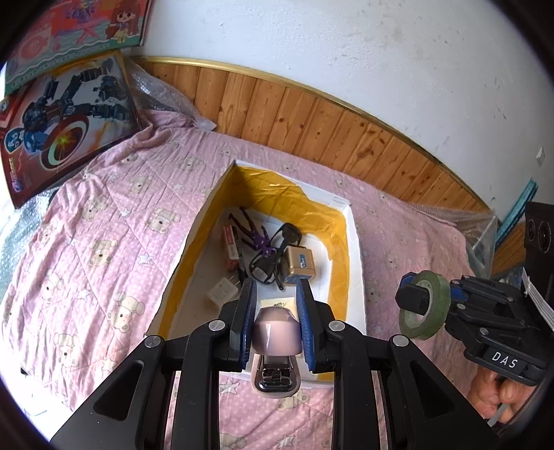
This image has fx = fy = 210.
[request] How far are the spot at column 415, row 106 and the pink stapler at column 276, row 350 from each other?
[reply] approx. 29.1 inches
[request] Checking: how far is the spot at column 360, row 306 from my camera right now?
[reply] approx. 9.4 inches
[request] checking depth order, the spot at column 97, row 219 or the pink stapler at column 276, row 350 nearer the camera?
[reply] the pink stapler at column 276, row 350
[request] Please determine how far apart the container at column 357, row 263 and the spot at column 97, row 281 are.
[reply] approx. 15.8 inches
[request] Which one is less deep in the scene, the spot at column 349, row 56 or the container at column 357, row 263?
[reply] the container at column 357, row 263
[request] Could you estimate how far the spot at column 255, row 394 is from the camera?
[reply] approx. 9.1 inches
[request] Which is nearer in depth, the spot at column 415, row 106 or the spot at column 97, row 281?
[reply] the spot at column 97, row 281
